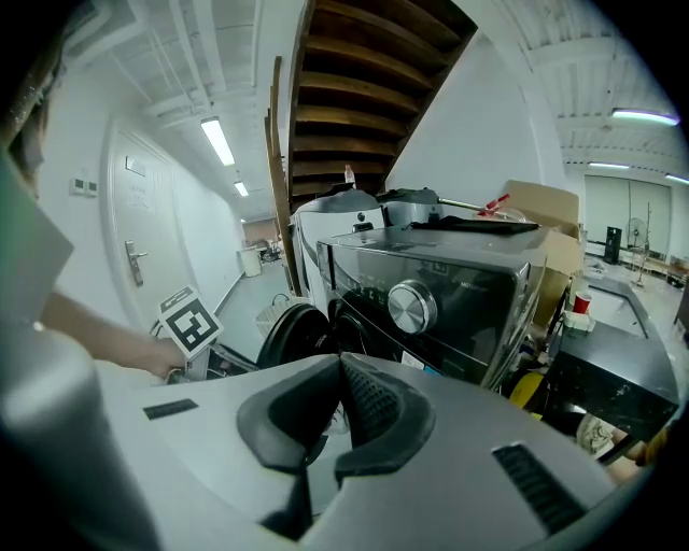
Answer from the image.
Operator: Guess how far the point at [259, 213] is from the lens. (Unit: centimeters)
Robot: 407.7 centimeters
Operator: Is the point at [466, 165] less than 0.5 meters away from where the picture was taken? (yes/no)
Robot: No
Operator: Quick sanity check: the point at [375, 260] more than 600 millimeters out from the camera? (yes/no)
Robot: No
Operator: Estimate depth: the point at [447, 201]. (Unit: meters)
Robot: 0.787 meters
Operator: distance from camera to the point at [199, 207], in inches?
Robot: 79.5 inches
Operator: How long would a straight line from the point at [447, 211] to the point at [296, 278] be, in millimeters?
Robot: 1751 millimeters
